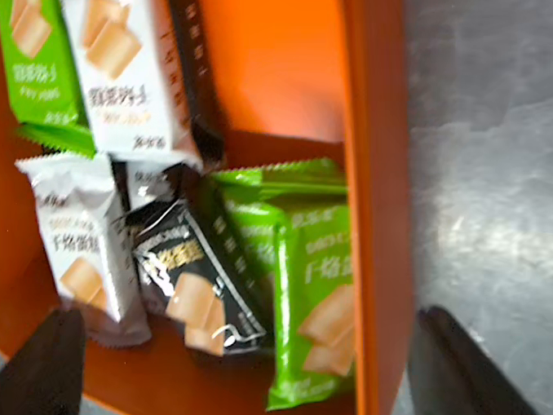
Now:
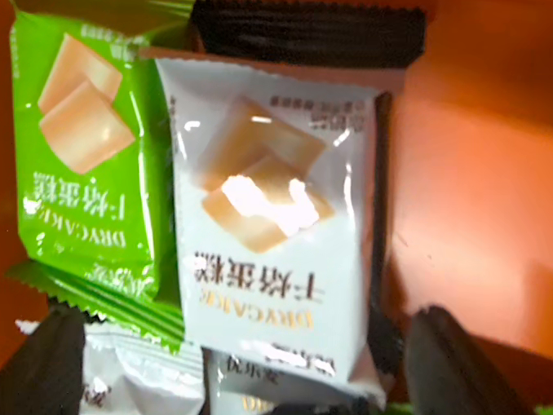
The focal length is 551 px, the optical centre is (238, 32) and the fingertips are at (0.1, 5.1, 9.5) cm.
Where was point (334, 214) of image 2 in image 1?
[142, 45]
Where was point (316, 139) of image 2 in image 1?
[124, 3]
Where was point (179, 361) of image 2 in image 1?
[98, 168]
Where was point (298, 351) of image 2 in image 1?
[147, 138]
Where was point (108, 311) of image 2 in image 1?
[59, 142]
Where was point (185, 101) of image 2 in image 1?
out of view
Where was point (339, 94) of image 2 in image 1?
out of view
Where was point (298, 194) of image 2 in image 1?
[125, 38]
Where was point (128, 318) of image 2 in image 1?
[68, 144]
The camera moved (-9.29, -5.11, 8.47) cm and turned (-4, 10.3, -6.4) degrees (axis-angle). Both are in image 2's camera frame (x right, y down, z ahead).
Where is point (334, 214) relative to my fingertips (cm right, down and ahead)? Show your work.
Match in image 1: (142, 45)
Lens distortion: small
Without the rotation = (142, 45) rotated by (4, -10.3, 6.4) degrees = (37, -11)
Parallax in x = 37 - 334 = -297 px
Pixels from centre = 37 - 238 = -201 px
Depth = (focal length * move right - pixels from centre * move ahead) / parallax = (551 * (-9.29) - (-201) * 8.47) / (-297) = (-5118.79 - (-1702.47)) / (-297) = -3416.32 / (-297) = 11.5 cm
Right of the camera ~ 2.0 cm
Down from the camera ~ 3.5 cm
Offset = (right, down, depth) - fingertips = (2.0, 3.5, 11.5) - (0.1, 5.1, 9.5) = (1.9, -1.6, 2.0) cm
If I closed now, would that point be between the fingertips? no
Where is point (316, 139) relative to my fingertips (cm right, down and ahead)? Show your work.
Match in image 1: (124, 3)
Lens distortion: small
Without the rotation = (124, 3) rotated by (4, -10.3, 6.4) degrees = (21, -58)
Parallax in x = 21 - 316 = -295 px
Pixels from centre = 21 - 238 = -217 px
Depth = (focal length * move right - pixels from centre * move ahead) / parallax = (551 * (-9.29) - (-217) * 8.47) / (-295) = (-5118.79 - (-1837.99)) / (-295) = -3280.8 / (-295) = 11.1 cm
Right of the camera ~ 1.6 cm
Down from the camera ~ 2.0 cm
Offset = (right, down, depth) - fingertips = (1.6, 2.0, 11.1) - (0.1, 5.1, 9.5) = (1.5, -3.1, 1.6) cm
If I closed now, would that point be between the fingertips? no
